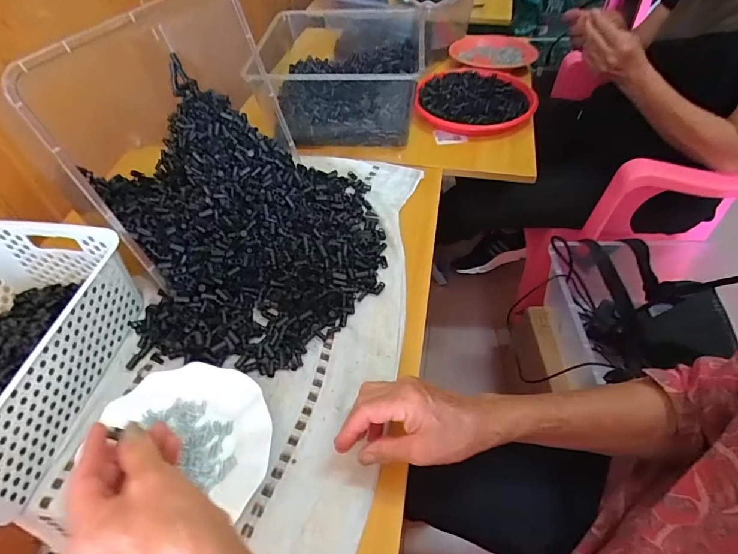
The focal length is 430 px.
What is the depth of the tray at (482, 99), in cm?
87.3
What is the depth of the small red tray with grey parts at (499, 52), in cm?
102.9
